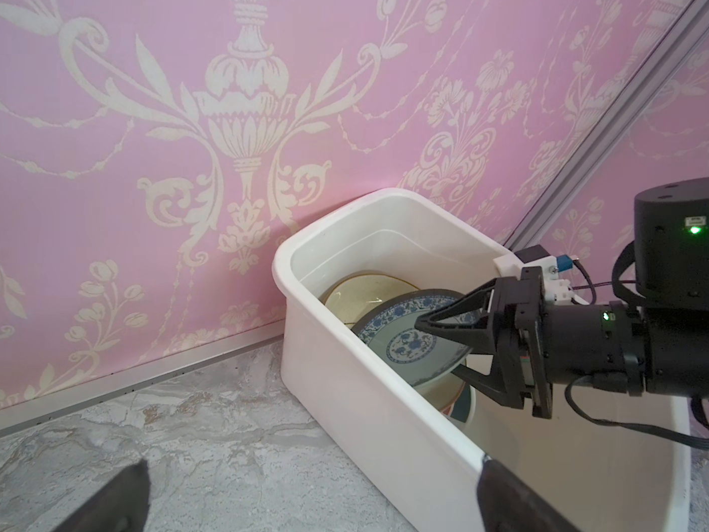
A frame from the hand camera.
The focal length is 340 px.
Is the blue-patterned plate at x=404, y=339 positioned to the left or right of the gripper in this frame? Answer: Right.
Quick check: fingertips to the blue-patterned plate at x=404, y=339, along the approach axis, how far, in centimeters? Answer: 21.0 centimeters.
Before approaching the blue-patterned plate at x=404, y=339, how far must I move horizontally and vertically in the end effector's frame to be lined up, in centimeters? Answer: Right by 9.2 centimeters, down by 10.4 centimeters.
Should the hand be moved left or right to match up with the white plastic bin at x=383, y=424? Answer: Right.
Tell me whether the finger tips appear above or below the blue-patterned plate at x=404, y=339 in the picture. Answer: Below.
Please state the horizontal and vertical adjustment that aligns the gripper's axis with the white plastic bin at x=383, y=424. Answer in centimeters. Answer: Right by 6.1 centimeters, down by 13.4 centimeters.
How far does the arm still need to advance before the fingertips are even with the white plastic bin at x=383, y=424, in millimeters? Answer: 141 millimeters.
